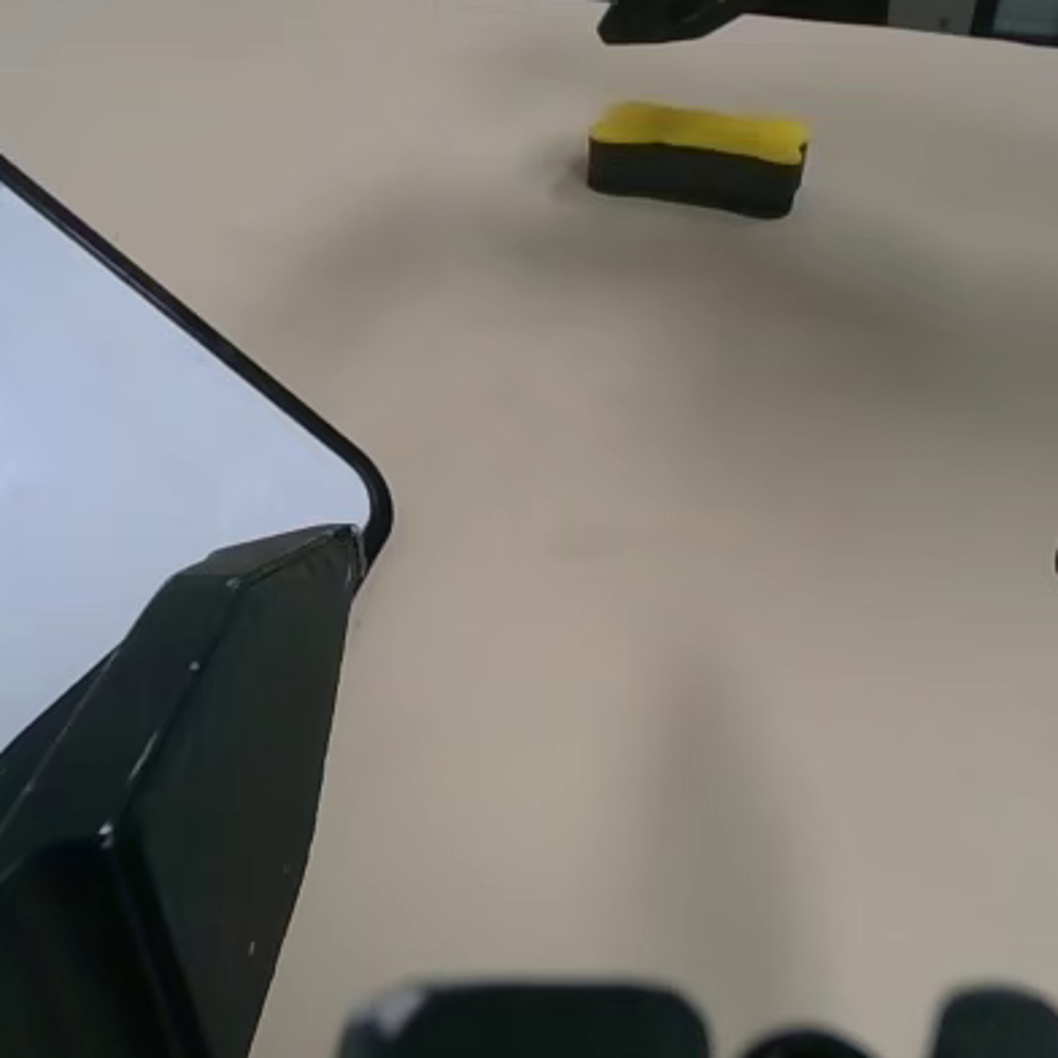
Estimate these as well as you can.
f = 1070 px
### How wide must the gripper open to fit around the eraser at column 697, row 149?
The eraser at column 697, row 149: about 3 centimeters.

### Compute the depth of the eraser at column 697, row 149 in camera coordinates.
That's 36 centimeters.

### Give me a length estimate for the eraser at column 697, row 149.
Estimated 7 centimeters.

